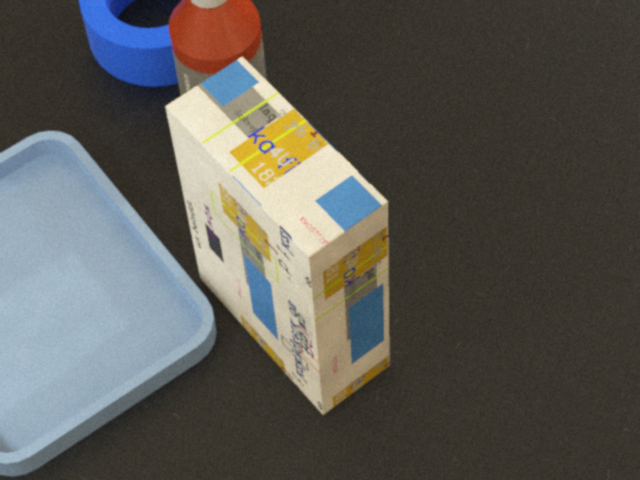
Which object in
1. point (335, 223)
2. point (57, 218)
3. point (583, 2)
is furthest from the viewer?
point (583, 2)

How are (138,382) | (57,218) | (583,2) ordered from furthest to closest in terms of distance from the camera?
1. (583,2)
2. (57,218)
3. (138,382)

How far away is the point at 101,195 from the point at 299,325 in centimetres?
25.4

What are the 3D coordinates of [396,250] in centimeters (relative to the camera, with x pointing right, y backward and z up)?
(5.7, -121.1, -0.8)

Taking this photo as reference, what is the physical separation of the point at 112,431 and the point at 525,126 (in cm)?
39.5

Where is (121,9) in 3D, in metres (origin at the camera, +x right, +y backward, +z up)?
(-0.163, -1.341, 0.189)

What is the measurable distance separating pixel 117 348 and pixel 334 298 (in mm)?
219

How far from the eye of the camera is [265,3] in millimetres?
1340

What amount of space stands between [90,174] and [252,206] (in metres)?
0.278

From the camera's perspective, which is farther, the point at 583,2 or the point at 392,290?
the point at 583,2

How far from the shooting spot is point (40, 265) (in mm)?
1213

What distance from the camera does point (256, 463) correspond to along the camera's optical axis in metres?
1.126

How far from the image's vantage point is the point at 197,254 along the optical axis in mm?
1171

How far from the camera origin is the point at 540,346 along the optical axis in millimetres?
1164

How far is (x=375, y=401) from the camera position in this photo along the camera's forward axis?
114.7 cm

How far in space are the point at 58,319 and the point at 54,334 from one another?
1.2 centimetres

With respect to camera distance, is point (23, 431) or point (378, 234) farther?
point (23, 431)

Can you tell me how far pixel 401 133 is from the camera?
126.7cm

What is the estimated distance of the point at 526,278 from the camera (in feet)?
3.918

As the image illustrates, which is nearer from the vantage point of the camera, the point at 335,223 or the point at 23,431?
the point at 335,223

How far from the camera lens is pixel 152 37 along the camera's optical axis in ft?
4.150

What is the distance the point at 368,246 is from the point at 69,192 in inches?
12.99

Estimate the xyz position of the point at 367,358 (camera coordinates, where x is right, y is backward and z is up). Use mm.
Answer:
(33, -1125, -81)
